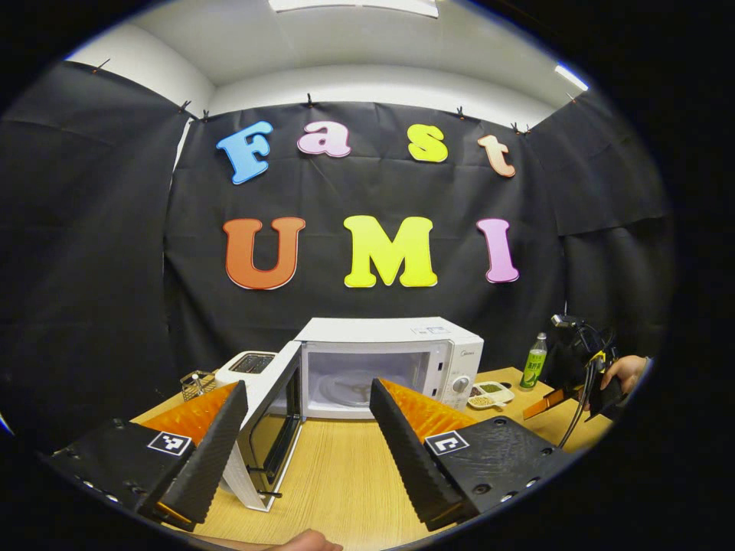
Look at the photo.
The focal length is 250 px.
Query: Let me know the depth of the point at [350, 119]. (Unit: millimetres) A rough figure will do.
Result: About 912 millimetres.
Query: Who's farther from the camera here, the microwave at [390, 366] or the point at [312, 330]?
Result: The microwave at [390, 366] is the farther one.
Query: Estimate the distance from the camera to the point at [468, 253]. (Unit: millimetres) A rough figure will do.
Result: That's 900 millimetres.
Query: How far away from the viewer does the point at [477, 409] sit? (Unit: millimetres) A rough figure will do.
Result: Somewhere near 518 millimetres.
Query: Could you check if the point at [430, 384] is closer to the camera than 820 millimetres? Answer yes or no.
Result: Yes
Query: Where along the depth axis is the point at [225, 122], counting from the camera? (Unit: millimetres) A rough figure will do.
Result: I'd estimate 830 millimetres.
